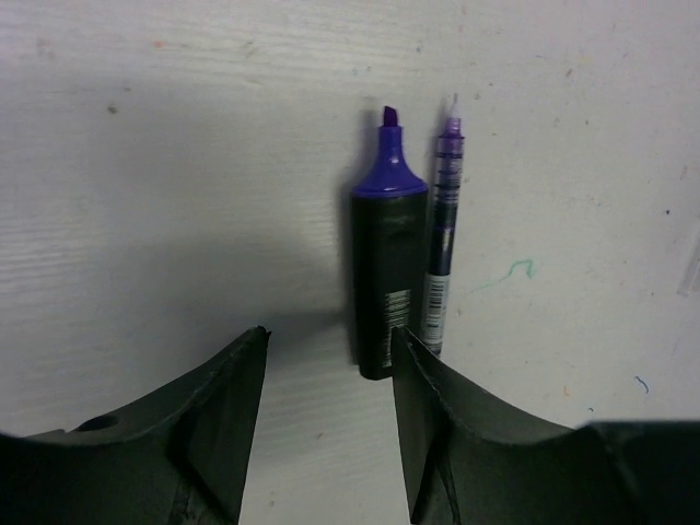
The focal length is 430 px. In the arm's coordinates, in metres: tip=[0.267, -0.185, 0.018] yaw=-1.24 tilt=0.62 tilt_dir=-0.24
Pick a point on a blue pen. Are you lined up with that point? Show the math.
Blue pen: at (451, 142)
Going straight down, the gripper lands at: (321, 319)
Error right in the image ~ 0.046 m
Error up in the image ~ 0.063 m
Image right, in the arm's axes = (cos(yaw), sin(yaw)) = (cos(-1.24), sin(-1.24)) = (0.325, -0.946)
Image up, in the arm's axes = (-sin(yaw), cos(yaw)) = (0.946, 0.325)
Move = error right * image right + error up * image up = 0.046 * (0.325, -0.946) + 0.063 * (0.946, 0.325) = (0.075, -0.023) m
Goal = tip + move = (0.267, -0.185) + (0.075, -0.023) = (0.342, -0.208) m
Length of the move = sqrt(0.075**2 + (-0.023)**2) = 0.078 m
Lined up (within 0.02 m)? 0.078 >= 0.02, so no
